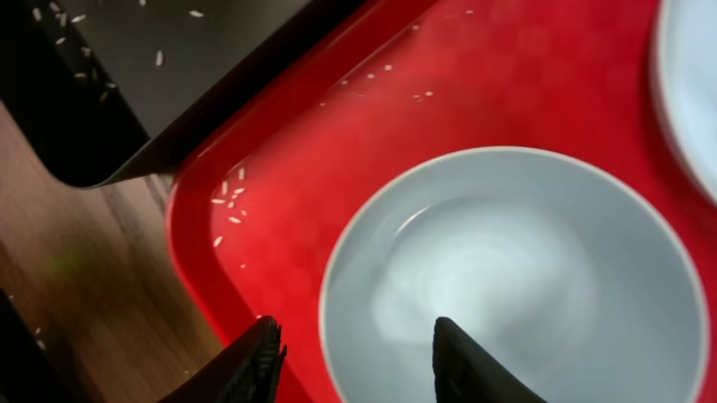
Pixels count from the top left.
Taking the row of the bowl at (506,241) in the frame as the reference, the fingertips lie below it.
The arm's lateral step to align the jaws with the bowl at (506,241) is 0.066 meters right.
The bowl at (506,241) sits 0.158 meters from the camera.
